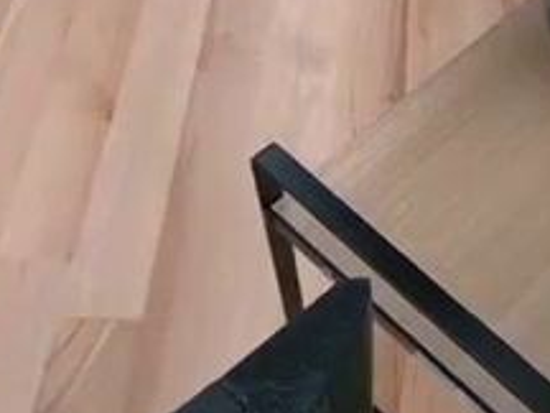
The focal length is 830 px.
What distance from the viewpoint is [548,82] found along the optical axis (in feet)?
1.090

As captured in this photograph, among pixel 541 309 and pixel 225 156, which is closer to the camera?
pixel 541 309

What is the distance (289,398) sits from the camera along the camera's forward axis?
0.072 meters

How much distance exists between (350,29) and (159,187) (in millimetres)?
168

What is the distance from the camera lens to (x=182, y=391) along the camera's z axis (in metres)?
0.445

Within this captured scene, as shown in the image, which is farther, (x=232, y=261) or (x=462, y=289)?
(x=232, y=261)

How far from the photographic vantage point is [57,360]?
46.2 centimetres

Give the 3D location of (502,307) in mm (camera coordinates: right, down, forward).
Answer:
(80, 35, 281)

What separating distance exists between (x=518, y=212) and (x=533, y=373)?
75mm

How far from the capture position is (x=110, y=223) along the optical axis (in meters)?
0.502

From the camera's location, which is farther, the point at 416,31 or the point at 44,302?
the point at 416,31

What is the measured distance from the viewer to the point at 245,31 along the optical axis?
56.7 centimetres

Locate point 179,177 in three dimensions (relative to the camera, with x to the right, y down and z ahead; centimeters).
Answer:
(-5.5, -1.8, 51.3)

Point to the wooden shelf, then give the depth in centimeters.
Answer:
(482,161), 31.5 centimeters

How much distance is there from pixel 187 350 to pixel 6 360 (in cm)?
9.4

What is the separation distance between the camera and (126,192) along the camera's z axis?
511mm

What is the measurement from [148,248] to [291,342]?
411 mm

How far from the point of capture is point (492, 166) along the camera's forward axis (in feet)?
1.028
